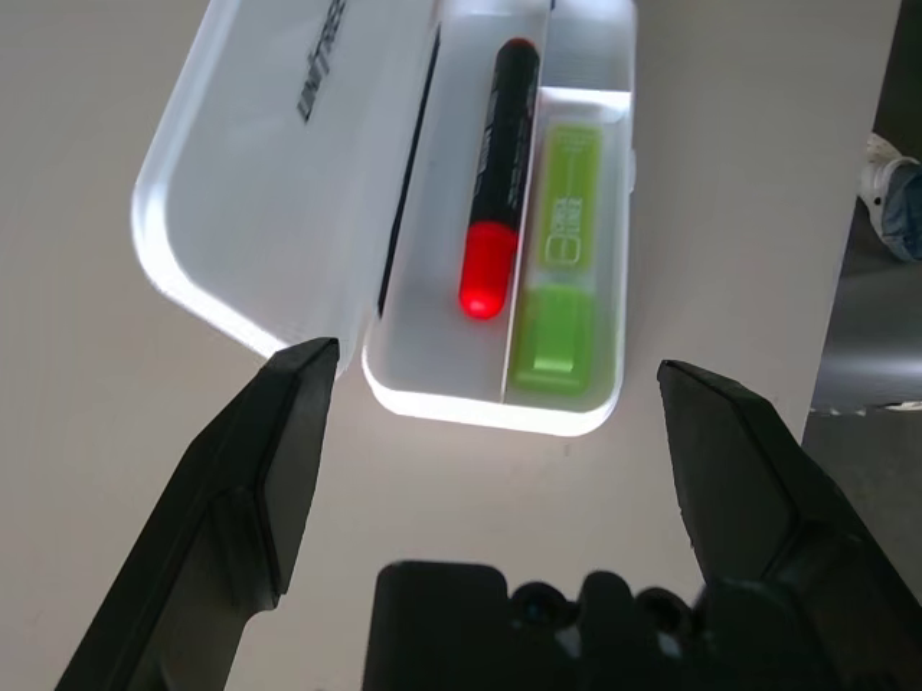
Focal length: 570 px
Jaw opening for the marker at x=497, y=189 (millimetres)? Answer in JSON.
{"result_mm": 18}
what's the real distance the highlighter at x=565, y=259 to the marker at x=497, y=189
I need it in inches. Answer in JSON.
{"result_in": 1.4}
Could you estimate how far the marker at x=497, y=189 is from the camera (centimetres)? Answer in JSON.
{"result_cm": 20.3}
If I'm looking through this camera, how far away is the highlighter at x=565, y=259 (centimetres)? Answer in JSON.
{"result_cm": 19.7}
